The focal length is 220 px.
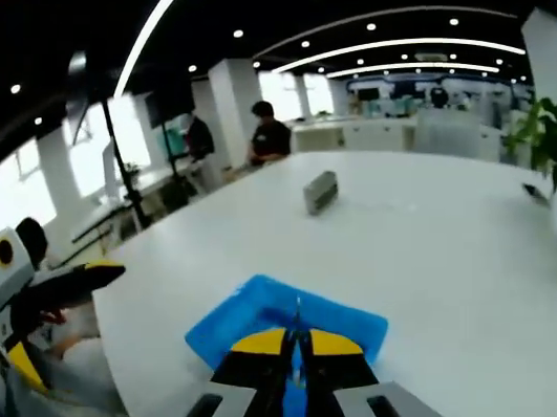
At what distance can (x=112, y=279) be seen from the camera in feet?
0.539

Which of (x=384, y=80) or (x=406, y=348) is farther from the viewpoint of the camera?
(x=384, y=80)

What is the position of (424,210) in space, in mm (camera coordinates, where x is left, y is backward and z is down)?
(-312, -405, -1)

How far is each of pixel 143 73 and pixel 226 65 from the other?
1525 mm

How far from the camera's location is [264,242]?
0.436m

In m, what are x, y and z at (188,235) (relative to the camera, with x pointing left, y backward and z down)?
(0.240, -0.554, 0.068)

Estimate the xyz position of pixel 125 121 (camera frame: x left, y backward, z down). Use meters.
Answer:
(2.794, -3.116, -1.623)

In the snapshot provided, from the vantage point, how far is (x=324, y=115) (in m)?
5.109

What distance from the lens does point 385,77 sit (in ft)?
15.431

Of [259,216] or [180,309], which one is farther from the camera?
[259,216]

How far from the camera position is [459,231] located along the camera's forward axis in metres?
0.308

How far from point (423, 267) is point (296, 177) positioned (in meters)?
0.594

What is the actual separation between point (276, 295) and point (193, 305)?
15.2 centimetres

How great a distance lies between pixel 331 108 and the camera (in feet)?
19.822

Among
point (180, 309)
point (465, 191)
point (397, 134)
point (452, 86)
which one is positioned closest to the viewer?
point (180, 309)

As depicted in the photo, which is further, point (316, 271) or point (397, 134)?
point (397, 134)

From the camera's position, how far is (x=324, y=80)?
19.220 ft

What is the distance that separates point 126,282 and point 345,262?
467 millimetres

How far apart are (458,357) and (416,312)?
0.082 meters

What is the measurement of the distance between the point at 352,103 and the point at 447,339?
5460 mm

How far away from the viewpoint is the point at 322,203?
50.0 centimetres

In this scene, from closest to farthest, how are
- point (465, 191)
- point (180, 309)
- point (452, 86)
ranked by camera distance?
point (180, 309) → point (465, 191) → point (452, 86)

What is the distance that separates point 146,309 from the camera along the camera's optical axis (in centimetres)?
31.2
